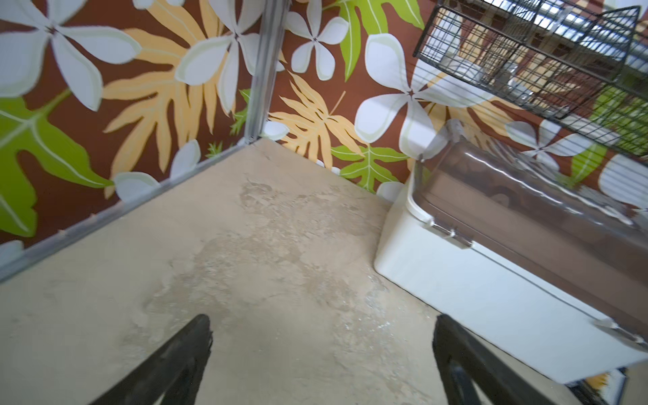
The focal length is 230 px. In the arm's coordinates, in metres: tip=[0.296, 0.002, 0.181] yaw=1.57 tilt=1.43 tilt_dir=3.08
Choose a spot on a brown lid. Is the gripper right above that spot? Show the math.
Brown lid: at (508, 233)
Going straight down, the gripper lands: below the image
Error right in the image: about 0.233 m
Error up in the image: about 0.143 m
Image right, in the arm's axes = (cos(yaw), sin(yaw)) = (cos(1.57), sin(1.57)) = (0.001, 1.000)
Image up, in the arm's axes = (-sin(yaw), cos(yaw)) = (-1.000, 0.001)
Move = error right * image right + error up * image up = 0.233 * (0.001, 1.000) + 0.143 * (-1.000, 0.001) = (-0.143, 0.233) m
New position = tip + move = (0.296, 0.002) + (-0.143, 0.233) = (0.153, 0.235) m
Distance to move = sqrt((-0.143)^2 + 0.233^2) = 0.273 m
Lined up (within 0.02 m)? 0.273 >= 0.02, so no
